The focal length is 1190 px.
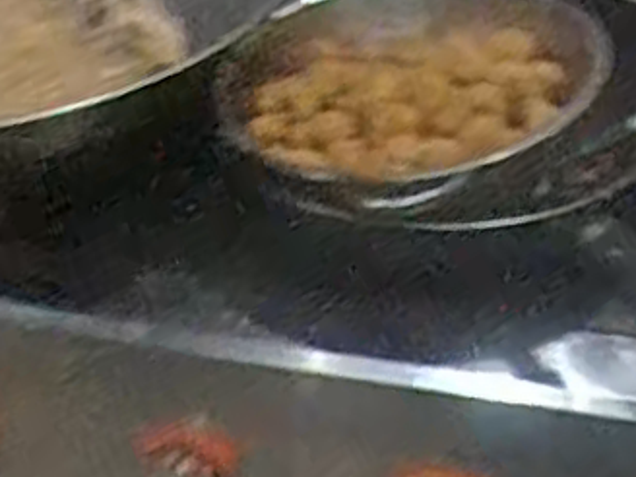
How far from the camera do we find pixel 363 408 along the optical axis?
808mm

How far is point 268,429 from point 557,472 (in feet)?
0.681

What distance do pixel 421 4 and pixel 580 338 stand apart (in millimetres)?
292

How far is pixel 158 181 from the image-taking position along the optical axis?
78.0 centimetres

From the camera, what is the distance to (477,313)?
753mm

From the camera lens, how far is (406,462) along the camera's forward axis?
81.6 centimetres

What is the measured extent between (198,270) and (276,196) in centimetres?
7.0

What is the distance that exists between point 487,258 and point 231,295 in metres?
0.167

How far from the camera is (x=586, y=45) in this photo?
800mm

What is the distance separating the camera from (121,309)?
2.561ft

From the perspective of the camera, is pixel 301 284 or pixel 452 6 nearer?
pixel 301 284

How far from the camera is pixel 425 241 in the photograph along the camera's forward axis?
2.466ft

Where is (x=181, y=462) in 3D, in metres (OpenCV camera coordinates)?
(-0.095, 0.156, 0.829)

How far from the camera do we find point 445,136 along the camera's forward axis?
0.769m

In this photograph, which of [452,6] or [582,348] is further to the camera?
[452,6]

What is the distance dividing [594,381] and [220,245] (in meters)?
0.253

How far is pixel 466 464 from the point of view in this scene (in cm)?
79.5

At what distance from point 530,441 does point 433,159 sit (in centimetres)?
19.1

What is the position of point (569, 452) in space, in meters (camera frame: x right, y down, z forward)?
(0.160, 0.137, 0.756)

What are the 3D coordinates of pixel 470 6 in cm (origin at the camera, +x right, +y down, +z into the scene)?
(11.2, -17.0, 86.6)
